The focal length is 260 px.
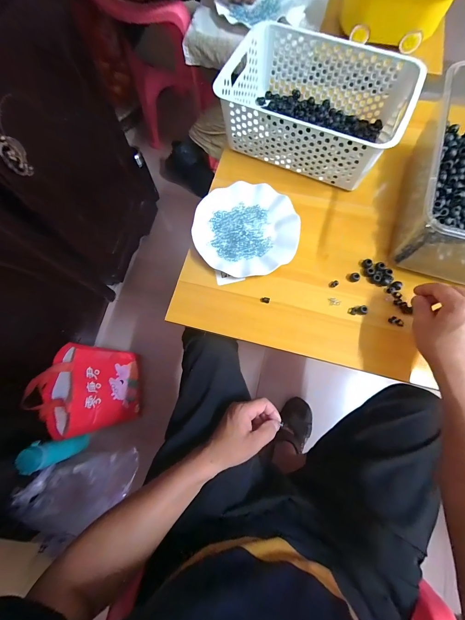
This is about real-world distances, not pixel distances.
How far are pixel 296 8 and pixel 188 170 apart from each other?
0.54m

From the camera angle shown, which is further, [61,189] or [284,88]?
[61,189]

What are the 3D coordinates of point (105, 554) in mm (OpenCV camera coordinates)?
(-152, 291, 314)

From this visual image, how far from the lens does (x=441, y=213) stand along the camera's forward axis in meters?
0.43

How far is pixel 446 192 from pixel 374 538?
0.57 metres

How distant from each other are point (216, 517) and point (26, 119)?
0.77 m

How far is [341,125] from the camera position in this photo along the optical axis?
0.53 m

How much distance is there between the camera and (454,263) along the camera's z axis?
15.17 inches

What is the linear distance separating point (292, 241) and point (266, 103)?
342 mm

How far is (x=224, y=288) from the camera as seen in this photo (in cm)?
45.4

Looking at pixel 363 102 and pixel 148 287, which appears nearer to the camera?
pixel 363 102

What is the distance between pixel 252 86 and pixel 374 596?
885 mm

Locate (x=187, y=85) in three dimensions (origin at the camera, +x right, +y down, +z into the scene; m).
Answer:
(-0.173, -0.866, 1.016)

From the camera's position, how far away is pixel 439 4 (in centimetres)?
53.8

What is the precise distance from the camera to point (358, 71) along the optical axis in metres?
0.48

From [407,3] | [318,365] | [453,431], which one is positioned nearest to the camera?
[453,431]

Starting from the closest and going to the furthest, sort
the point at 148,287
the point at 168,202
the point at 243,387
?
the point at 243,387
the point at 148,287
the point at 168,202

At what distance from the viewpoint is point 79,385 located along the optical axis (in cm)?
67.0

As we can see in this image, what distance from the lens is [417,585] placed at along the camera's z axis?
1.243 ft

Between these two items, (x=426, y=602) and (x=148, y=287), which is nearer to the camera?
(x=426, y=602)

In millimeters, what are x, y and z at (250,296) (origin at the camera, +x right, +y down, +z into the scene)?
(30, -22, 446)

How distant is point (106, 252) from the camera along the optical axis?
2.872 feet

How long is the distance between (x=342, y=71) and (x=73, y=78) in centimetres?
57.2
